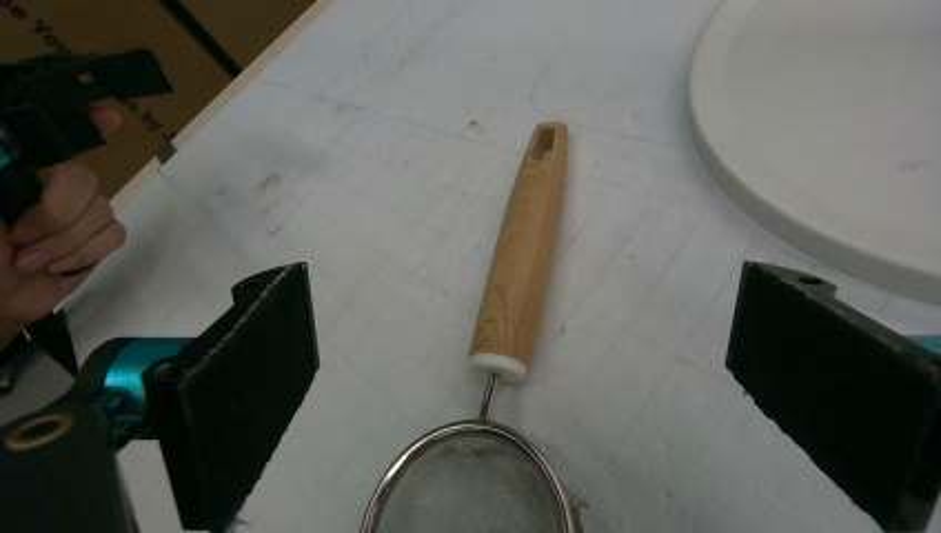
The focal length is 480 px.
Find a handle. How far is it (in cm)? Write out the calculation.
Location: (520, 265)
Edges: (497, 243), (551, 256)
Size in the image = √((551 − 497)² + (256 − 243)²) = 56 px
Real size ≈ 2.1 cm
Depth = focal length × real size / size in the image = 480 × 2.1 / 56 = 18.0 cm
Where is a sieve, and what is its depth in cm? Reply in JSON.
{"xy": [471, 480], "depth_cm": 16.0}
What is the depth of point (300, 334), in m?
0.088
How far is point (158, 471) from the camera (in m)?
0.225
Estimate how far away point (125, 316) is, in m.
0.319
